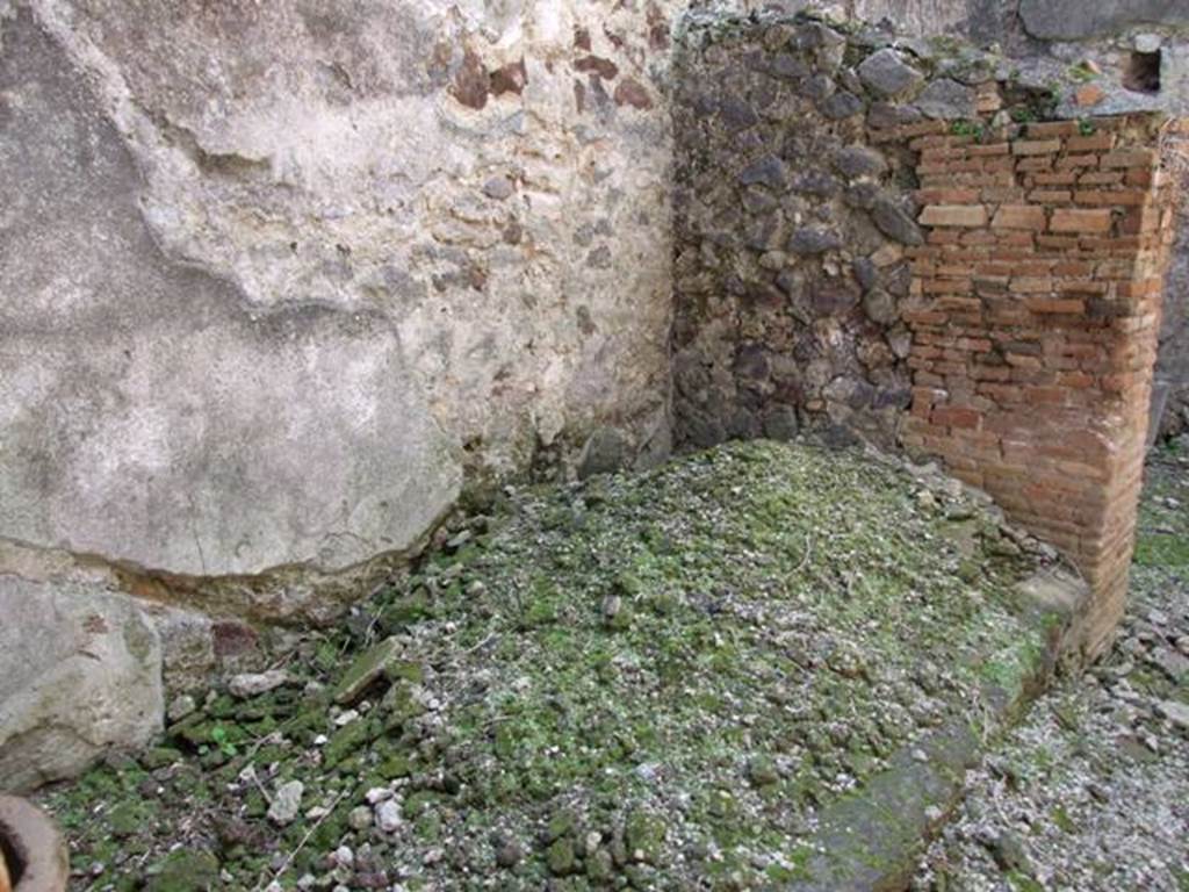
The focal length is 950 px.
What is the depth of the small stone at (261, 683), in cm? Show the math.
Edge pixels: (226, 687), (288, 679)
Physical span ≈ 16.8 cm
Span in the image = √((288 − 226)² + (687 − 679)²) = 63 px
Distance = focal length × physical span ÷ span in the image = 950 × 16.8 ÷ 63 = 253.3 cm
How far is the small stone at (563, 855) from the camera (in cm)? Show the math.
Edge pixels: (562, 837), (561, 877)
Physical span ≈ 7.8 cm
Span in the image = √((562 − 561)² + (877 − 837)²) = 40 px
Distance = focal length × physical span ÷ span in the image = 950 × 7.8 ÷ 40 = 185.2 cm
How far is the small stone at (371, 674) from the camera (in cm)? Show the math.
Edge pixels: (333, 700), (399, 639)
Physical span ≈ 23.5 cm
Span in the image = √((399 − 333)² + (700 − 639)²) = 90 px
Distance = focal length × physical span ÷ span in the image = 950 × 23.5 ÷ 90 = 248.1 cm
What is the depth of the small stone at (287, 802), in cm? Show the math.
Edge pixels: (295, 779), (279, 825)
Physical span ≈ 10.9 cm
Span in the image = √((295 − 279)² + (825 − 779)²) = 49 px
Distance = focal length × physical span ÷ span in the image = 950 × 10.9 ÷ 49 = 211.3 cm
